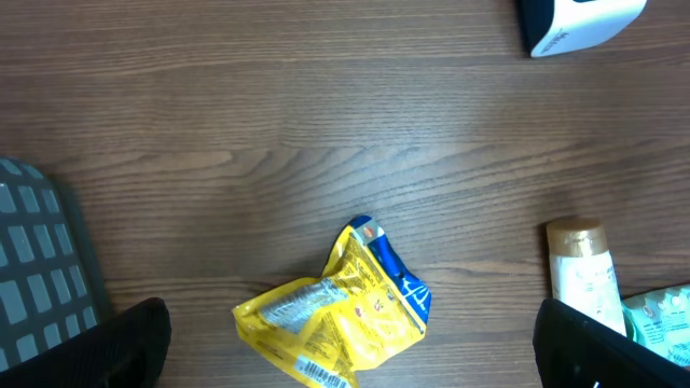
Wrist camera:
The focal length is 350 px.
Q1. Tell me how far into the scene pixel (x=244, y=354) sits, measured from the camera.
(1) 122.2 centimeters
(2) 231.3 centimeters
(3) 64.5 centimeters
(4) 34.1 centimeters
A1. (4)

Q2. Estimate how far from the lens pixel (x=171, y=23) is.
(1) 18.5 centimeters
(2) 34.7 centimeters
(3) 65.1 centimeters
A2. (2)

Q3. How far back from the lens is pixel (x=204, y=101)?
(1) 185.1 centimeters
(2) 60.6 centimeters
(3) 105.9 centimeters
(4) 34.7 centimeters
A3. (4)

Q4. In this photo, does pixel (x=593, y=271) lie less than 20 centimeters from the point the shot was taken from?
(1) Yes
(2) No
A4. (2)

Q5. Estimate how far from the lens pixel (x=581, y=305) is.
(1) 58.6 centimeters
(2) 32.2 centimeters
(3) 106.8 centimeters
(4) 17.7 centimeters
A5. (2)

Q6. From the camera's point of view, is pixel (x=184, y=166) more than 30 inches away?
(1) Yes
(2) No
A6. (2)

